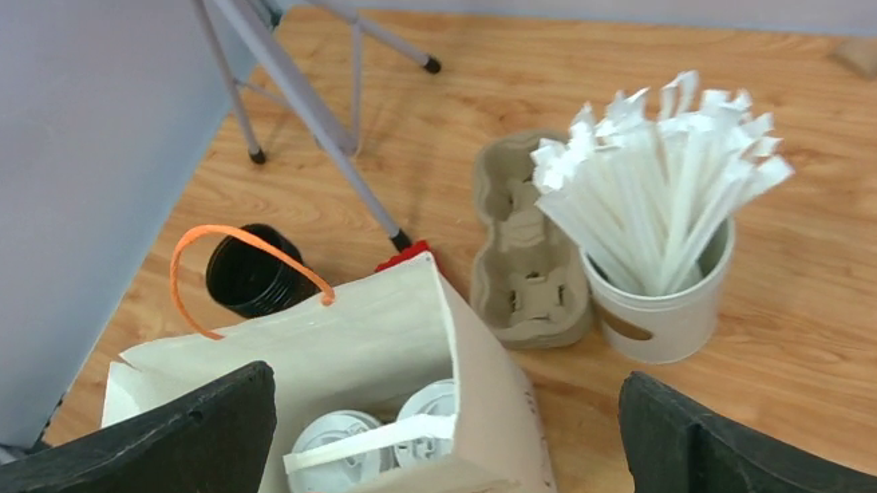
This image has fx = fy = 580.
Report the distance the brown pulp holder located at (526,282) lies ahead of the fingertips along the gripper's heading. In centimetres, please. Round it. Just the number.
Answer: 29
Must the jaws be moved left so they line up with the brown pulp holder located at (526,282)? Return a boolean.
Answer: false
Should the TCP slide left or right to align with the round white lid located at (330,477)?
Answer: left
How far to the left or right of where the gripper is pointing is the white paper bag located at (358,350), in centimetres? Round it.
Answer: left: 7
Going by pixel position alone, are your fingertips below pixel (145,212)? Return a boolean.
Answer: true
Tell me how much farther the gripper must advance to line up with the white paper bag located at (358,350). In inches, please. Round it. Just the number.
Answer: 6
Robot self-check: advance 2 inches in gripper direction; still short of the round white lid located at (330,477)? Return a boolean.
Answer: true
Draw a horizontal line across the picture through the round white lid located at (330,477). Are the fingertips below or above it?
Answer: above
